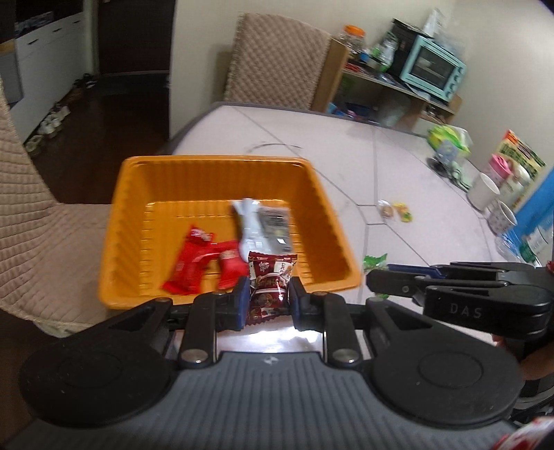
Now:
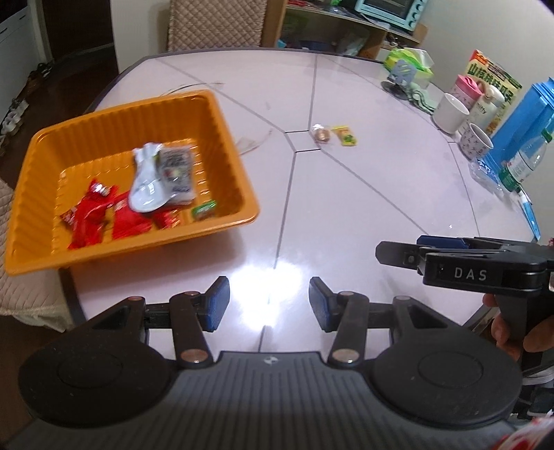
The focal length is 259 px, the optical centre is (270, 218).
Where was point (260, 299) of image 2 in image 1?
hidden
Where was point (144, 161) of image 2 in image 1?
[247, 215]
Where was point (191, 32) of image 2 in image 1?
[249, 80]
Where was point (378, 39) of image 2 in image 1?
[417, 109]
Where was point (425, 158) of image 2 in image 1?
[462, 234]
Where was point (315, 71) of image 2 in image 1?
[374, 145]
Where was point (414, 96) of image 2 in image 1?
[454, 174]
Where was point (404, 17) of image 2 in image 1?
[442, 88]
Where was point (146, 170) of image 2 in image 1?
[252, 225]
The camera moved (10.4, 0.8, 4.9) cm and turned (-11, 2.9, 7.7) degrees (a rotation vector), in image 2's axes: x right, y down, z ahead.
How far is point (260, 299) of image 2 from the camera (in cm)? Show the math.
In image 1: hidden, so can't triangulate
Depth ~ 25.9 cm
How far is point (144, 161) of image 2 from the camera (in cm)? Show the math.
In image 1: (247, 215)
Lens distortion: too large to triangulate
Depth ~ 28.5 cm
